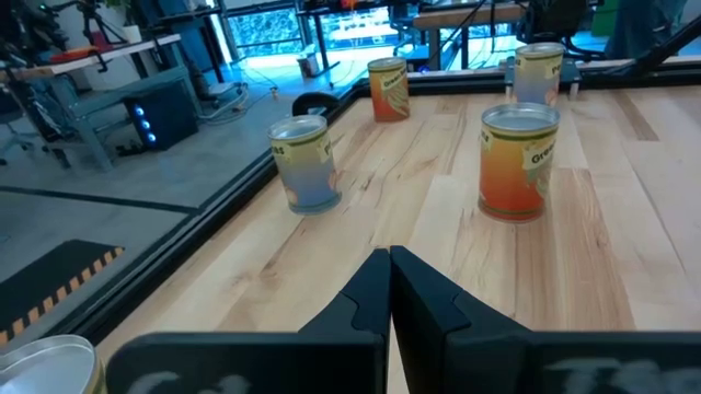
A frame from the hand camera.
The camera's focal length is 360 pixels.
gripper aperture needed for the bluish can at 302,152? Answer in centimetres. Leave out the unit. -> 6.1
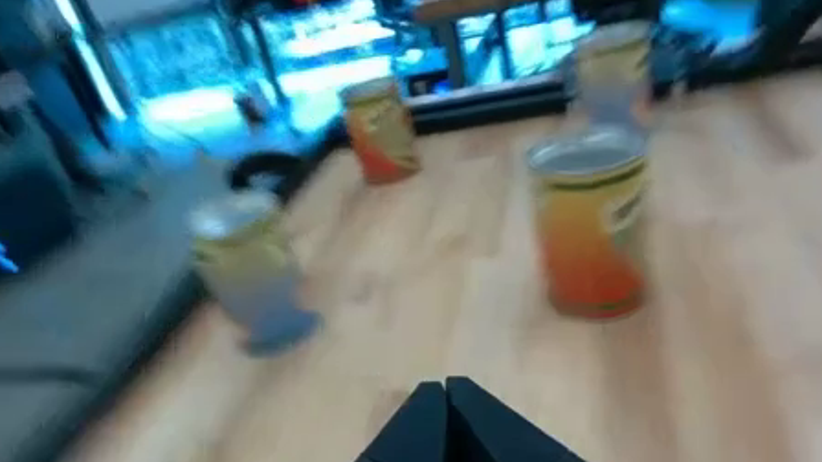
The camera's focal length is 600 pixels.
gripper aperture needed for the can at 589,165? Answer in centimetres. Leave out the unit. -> 5.9
